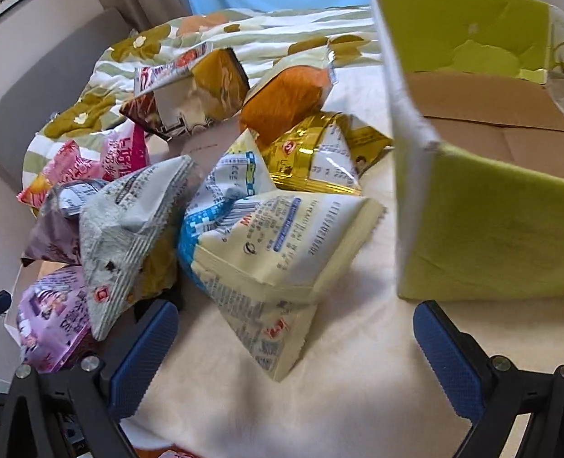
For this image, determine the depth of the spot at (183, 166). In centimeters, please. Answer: Approximately 14.3 centimeters.
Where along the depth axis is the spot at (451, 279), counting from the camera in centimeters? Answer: Approximately 11.6 centimeters.
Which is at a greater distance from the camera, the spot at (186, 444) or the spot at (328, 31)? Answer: The spot at (328, 31).
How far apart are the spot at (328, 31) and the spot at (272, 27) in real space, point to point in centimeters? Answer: Approximately 23.5 centimeters.
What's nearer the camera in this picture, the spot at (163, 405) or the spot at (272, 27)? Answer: The spot at (163, 405).
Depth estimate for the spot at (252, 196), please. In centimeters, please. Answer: Approximately 14.4 centimeters.
